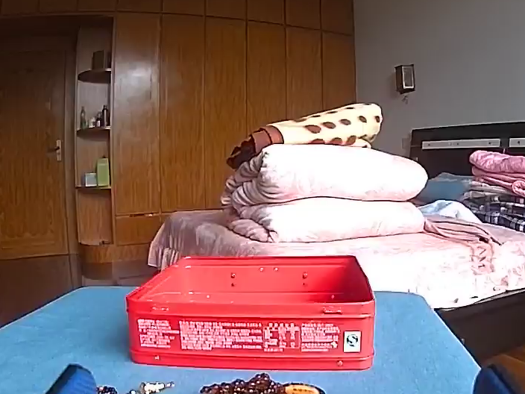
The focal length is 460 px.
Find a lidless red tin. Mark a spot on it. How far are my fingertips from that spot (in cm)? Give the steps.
Where the fingertips would meet: at (288, 367), depth ≈ 12.9 cm
Lidless red tin: at (250, 316), depth ≈ 42.5 cm
Ahead = object depth - fingertip depth = 42.5 - 12.9 = 29.6 cm
Right of the fingertips ≈ -3.3 cm
Down from the fingertips ≈ 3.3 cm
Distance = √(ahead² + right² + down²) = √(29.6² + (-3.3)² + 3.3²) = 30.0 cm
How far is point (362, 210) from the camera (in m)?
1.571
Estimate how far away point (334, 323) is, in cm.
42.2
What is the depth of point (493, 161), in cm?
192.3
